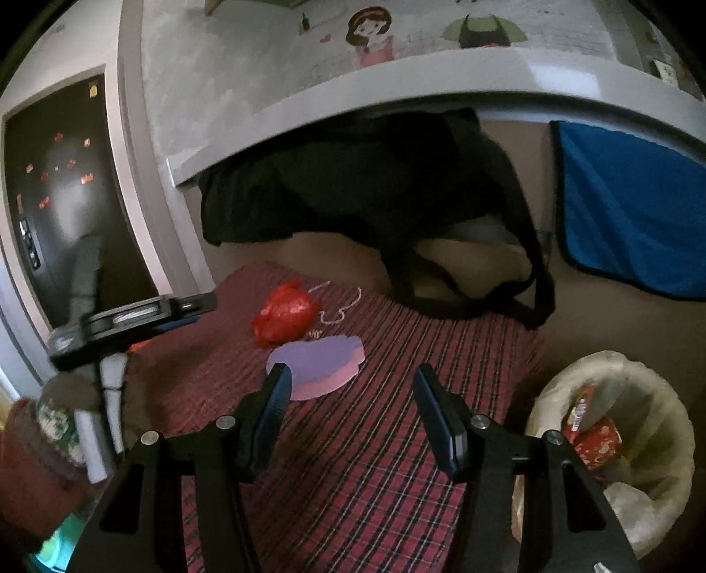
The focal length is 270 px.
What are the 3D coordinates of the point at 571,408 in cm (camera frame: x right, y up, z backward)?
(22.3, -11.1, -19.1)

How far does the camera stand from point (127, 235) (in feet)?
5.105

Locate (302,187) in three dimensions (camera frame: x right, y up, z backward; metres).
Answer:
(-0.074, 0.170, -0.388)

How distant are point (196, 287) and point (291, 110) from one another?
70.7 cm

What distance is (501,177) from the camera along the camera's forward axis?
0.202 metres

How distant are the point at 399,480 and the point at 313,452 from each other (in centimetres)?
8.4

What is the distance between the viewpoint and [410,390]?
0.268 metres

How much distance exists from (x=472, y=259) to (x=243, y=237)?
17.99 inches

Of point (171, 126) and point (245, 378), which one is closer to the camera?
point (245, 378)

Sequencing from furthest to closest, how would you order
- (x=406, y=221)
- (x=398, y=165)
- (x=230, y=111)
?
1. (x=230, y=111)
2. (x=406, y=221)
3. (x=398, y=165)

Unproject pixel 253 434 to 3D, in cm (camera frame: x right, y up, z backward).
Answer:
(-3.0, -4.2, -7.2)

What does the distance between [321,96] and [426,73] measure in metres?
0.149

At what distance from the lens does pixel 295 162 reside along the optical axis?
38.5 centimetres

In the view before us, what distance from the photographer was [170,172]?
2.149 ft

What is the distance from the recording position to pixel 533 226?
209 mm

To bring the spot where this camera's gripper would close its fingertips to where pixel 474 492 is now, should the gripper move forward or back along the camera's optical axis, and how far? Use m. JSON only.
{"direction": "back", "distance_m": 0.082}

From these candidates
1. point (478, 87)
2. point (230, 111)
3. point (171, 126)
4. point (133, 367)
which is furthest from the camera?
point (230, 111)

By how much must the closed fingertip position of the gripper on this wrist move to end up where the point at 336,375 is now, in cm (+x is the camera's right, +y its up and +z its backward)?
(-1.6, -4.3, -14.4)

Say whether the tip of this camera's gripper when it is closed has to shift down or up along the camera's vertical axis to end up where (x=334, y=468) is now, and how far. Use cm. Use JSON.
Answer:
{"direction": "down", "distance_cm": 11.3}

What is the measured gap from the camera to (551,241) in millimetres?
247

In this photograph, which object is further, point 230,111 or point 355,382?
point 230,111

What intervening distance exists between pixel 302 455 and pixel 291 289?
0.741 ft

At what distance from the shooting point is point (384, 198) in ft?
1.049

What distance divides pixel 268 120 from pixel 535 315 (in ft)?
1.597

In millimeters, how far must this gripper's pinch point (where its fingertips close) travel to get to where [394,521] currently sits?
140

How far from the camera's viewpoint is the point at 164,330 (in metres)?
0.258
